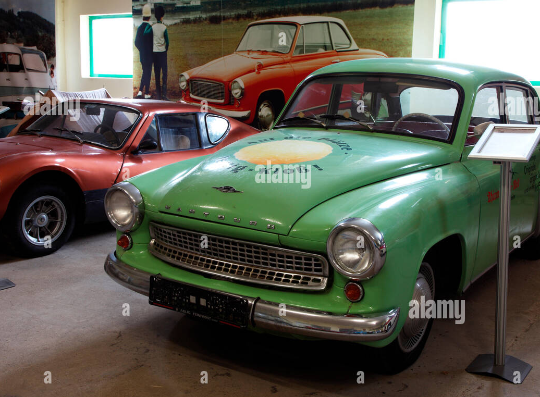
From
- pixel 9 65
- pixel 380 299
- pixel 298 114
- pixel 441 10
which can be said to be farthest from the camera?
pixel 9 65

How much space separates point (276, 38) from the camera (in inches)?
307

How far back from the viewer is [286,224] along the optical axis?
2.47m

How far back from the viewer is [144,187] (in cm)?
310

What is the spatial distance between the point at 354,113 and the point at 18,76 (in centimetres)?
927

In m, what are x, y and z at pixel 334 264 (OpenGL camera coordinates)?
(0.27, -0.28, -2.32)

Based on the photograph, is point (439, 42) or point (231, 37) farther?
point (231, 37)

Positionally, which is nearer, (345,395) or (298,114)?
(345,395)

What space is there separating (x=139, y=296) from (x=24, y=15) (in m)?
9.35

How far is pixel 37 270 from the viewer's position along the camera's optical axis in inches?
170

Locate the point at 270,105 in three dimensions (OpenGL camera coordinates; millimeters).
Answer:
(5, 1291, -7648)

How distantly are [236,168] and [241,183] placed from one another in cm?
21

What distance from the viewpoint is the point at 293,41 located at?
763 centimetres

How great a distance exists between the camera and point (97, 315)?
3.52 m

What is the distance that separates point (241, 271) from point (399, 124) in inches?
59.8

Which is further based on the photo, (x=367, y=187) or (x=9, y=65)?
(x=9, y=65)

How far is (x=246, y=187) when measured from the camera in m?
2.77

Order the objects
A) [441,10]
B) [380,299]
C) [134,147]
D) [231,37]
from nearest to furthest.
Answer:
[380,299] → [134,147] → [441,10] → [231,37]

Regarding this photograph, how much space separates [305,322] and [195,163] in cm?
146

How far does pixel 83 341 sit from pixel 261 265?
4.13 ft

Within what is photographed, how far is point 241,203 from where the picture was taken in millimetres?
2658

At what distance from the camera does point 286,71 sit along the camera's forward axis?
24.8ft

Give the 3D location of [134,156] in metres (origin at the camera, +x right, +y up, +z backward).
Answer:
(-1.26, 0.39, -5.16)
